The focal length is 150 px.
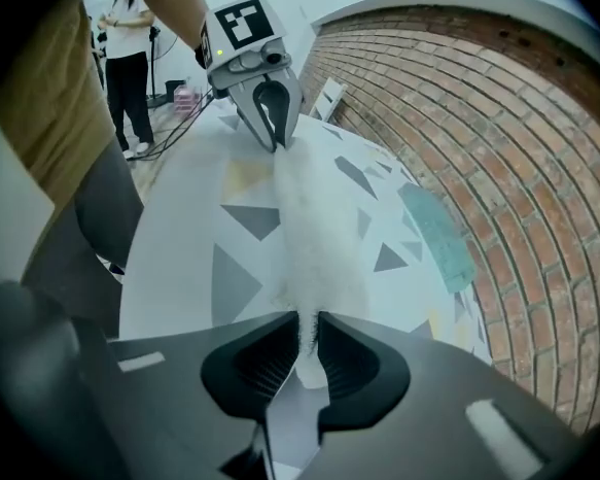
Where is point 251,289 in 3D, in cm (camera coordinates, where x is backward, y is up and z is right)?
(-12.1, -4.1, -4.0)

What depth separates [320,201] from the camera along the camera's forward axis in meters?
0.200

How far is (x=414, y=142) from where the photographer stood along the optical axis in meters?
0.391

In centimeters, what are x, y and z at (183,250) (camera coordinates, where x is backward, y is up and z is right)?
(-11.7, -0.9, -10.0)

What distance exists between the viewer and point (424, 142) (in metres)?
0.357

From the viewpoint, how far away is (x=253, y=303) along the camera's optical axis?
0.383 feet

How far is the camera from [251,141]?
220 millimetres

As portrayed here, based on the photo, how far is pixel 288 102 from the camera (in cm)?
16.7

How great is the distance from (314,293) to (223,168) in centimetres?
18.0

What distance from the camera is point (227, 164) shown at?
18.0 centimetres

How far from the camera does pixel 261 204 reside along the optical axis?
16.7 centimetres

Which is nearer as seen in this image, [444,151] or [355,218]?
[355,218]

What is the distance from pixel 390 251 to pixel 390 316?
0.307 feet

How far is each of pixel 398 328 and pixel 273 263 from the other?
160mm

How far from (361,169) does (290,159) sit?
0.177 m

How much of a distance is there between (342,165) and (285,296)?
263 mm

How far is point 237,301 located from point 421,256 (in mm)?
286

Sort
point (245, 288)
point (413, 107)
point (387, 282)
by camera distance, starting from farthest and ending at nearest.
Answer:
point (413, 107), point (387, 282), point (245, 288)

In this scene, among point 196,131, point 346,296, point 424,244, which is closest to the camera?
point 346,296

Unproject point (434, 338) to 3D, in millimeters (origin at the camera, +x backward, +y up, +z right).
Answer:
(-150, -142, 188)

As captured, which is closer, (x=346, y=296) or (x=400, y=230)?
(x=346, y=296)

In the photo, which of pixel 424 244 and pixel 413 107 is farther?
pixel 413 107

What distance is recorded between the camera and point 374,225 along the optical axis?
0.718ft
